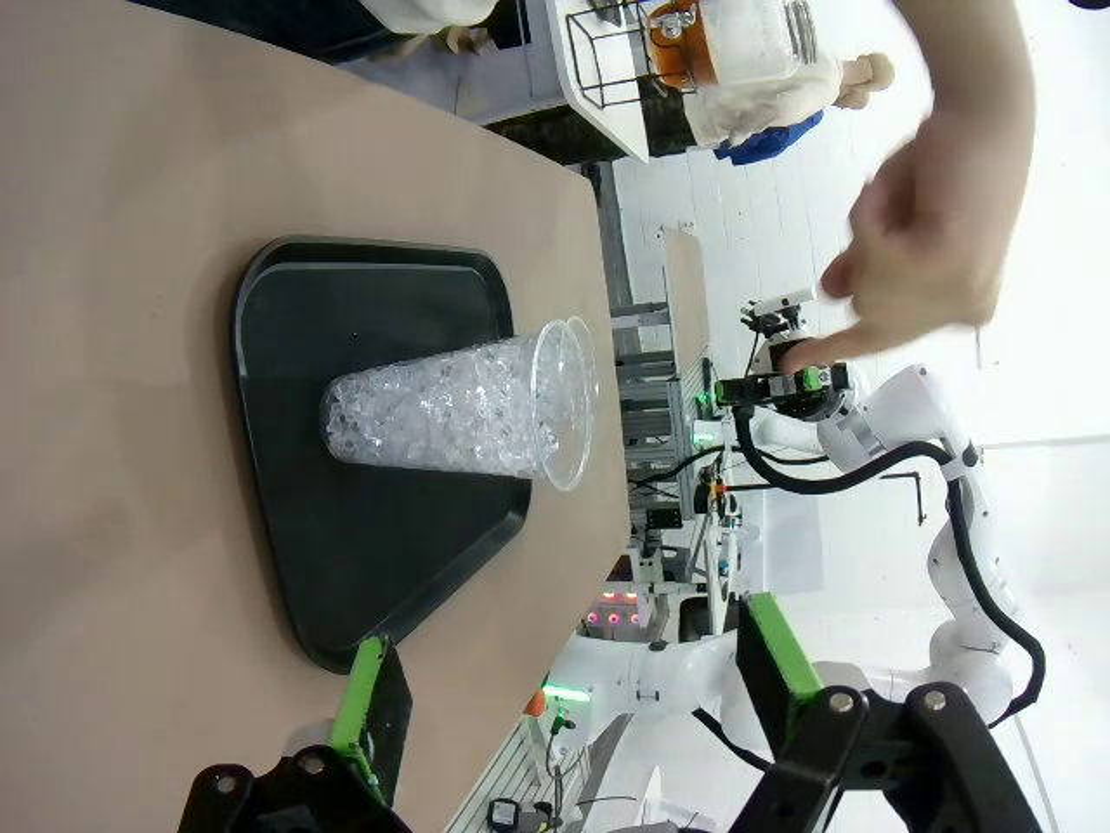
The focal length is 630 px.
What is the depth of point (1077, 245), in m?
2.965
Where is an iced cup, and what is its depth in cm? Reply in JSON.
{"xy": [460, 417], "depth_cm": 31.5}
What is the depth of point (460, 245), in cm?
52.2
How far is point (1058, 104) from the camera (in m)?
2.699
